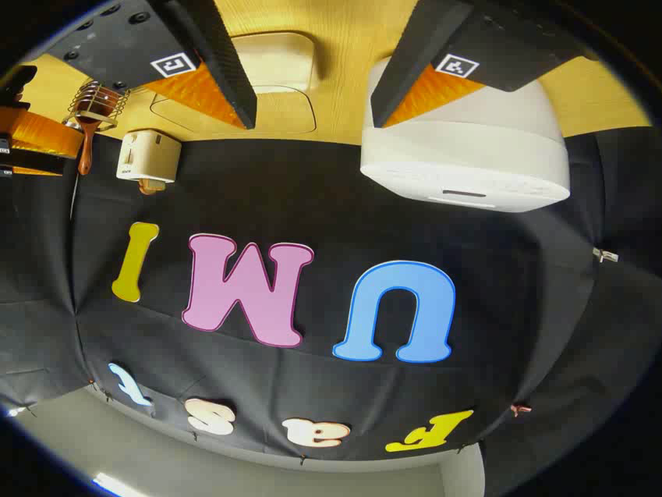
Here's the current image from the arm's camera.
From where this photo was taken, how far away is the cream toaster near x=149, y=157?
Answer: Depth: 0.501 meters.
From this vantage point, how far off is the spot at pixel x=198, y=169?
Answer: 0.642 meters or so.
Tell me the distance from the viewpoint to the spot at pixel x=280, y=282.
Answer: Approximately 0.612 meters.
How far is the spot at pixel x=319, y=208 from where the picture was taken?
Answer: 0.637 meters or so.
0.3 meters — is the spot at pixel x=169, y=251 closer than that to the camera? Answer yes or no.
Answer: no
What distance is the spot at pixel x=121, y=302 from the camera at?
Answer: 0.586 meters.
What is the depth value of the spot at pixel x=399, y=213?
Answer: About 0.631 meters.
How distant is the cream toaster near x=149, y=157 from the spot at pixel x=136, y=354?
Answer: About 0.750 meters apart.
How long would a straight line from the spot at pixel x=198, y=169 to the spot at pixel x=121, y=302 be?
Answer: Around 0.566 meters.
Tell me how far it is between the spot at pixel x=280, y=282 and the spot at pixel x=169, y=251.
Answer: Looks like 0.350 meters.
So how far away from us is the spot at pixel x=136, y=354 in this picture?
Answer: Estimated at 0.600 meters.
